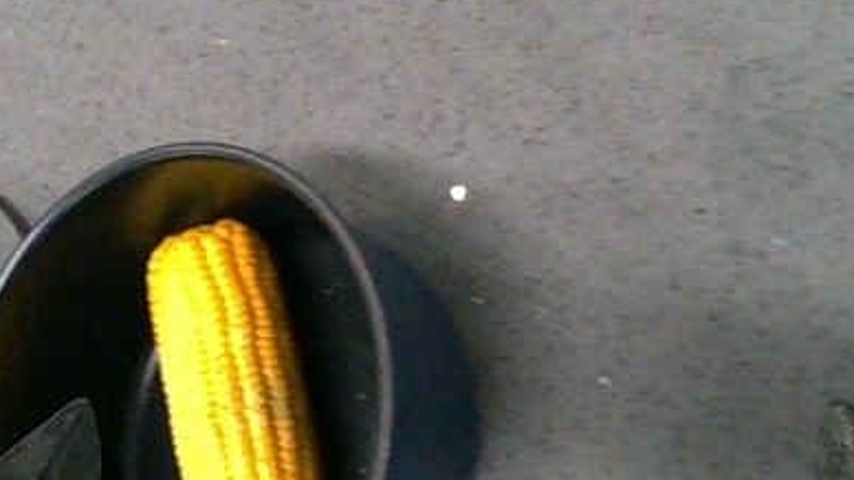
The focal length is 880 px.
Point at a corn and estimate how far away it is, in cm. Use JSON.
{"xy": [230, 368], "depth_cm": 30.5}
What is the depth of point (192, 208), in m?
0.326
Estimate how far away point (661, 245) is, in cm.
29.3
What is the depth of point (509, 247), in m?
0.317
